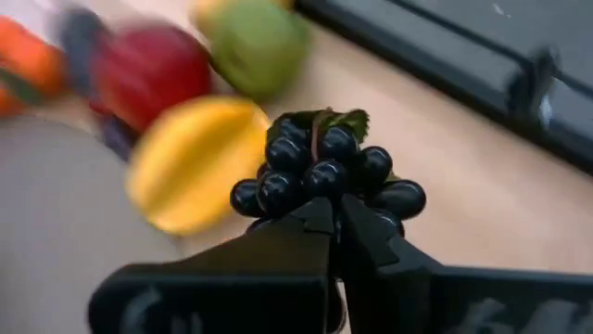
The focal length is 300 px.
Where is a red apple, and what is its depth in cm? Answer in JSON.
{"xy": [151, 70], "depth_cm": 18.6}
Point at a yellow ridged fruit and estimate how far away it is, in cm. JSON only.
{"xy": [198, 152], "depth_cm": 16.7}
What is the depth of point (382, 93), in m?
0.26
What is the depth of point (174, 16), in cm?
29.4
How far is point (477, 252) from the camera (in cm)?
20.0
